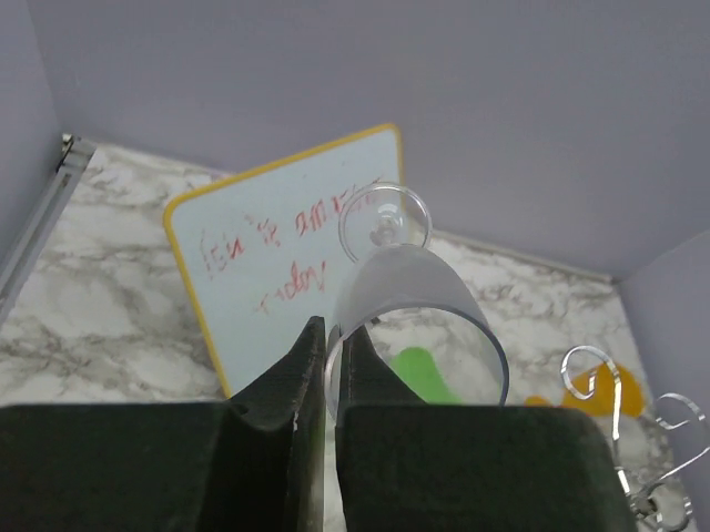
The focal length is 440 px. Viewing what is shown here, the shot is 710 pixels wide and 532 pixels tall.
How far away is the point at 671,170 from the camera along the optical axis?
742 millimetres

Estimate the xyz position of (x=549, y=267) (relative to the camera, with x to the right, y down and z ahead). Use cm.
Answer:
(42.3, -0.8, 96.0)

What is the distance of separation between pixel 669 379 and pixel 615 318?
0.155 meters

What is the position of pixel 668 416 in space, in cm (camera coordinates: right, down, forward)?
(62.0, 29.0, 86.0)

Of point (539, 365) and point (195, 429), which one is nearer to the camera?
point (195, 429)

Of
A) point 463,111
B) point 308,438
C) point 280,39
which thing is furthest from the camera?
point 463,111

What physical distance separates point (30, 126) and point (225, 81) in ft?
0.901

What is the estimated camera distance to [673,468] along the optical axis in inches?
31.45

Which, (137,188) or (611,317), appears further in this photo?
(611,317)

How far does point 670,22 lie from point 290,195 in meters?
0.519

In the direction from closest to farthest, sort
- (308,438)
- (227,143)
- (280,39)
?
(308,438) → (280,39) → (227,143)

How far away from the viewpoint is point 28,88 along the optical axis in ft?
1.869

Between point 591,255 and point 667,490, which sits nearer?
point 667,490

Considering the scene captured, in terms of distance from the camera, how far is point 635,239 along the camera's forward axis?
0.911 m

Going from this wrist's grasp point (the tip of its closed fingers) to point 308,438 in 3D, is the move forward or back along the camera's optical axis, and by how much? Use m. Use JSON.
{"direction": "back", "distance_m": 0.072}

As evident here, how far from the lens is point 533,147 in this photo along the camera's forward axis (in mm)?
709

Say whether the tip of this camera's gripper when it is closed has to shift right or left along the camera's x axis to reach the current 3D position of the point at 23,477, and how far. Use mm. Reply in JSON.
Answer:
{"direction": "left", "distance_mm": 17}

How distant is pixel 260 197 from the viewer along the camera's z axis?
0.486 m

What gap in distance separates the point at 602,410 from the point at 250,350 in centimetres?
49.1

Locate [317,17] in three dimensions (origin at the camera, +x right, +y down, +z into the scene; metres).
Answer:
(-0.051, -0.317, 0.538)

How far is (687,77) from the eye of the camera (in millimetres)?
598

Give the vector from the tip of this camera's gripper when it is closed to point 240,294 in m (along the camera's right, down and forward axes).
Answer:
(-0.131, 0.008, 0.358)

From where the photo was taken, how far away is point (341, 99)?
639 millimetres

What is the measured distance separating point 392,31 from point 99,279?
0.512 metres

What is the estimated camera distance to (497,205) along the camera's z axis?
2.721 ft

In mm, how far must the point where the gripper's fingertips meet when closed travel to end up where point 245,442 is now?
105

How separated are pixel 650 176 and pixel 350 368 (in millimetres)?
858
